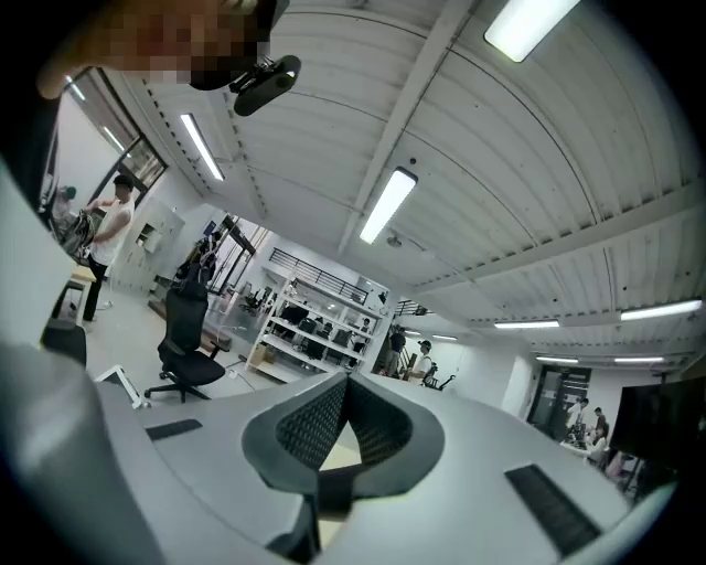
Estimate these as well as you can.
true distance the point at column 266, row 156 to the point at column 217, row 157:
122.2 centimetres.
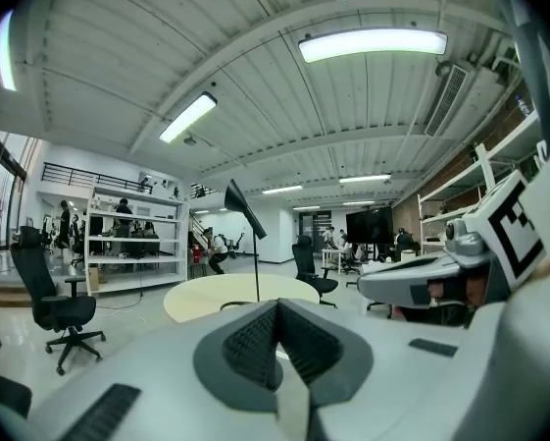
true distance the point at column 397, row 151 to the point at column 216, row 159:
414.3 centimetres.
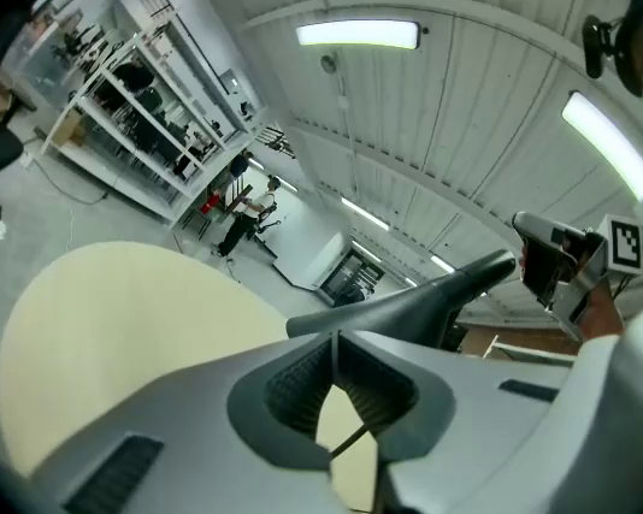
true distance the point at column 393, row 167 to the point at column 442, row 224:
137.0 centimetres.
